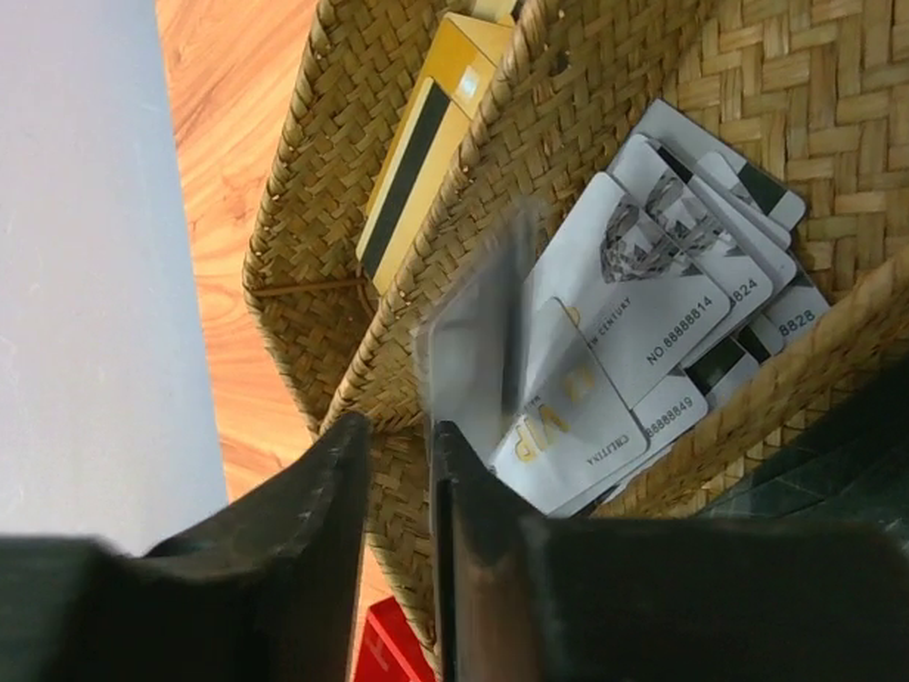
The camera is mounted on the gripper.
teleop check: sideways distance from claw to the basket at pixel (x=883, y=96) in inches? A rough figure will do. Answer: right by 4 inches
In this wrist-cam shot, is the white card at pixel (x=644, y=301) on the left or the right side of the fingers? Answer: right
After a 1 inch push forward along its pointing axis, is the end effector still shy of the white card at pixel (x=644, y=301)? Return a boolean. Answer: true
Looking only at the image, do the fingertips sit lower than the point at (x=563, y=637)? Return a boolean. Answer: false
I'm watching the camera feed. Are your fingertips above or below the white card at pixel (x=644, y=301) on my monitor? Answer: below
